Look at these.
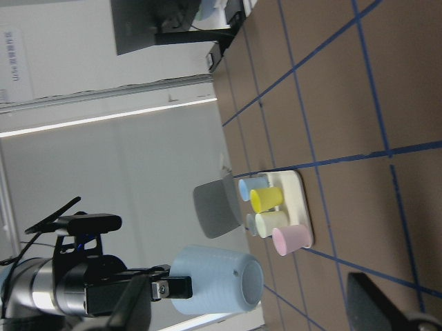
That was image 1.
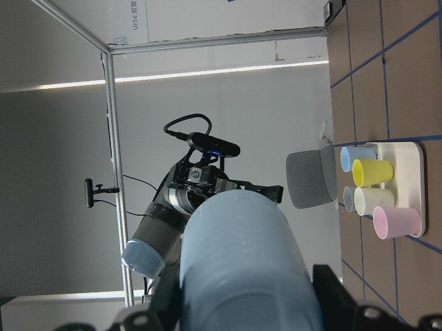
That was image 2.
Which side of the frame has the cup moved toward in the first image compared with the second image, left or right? left
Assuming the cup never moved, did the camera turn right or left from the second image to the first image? right
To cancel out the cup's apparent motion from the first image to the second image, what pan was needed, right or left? right
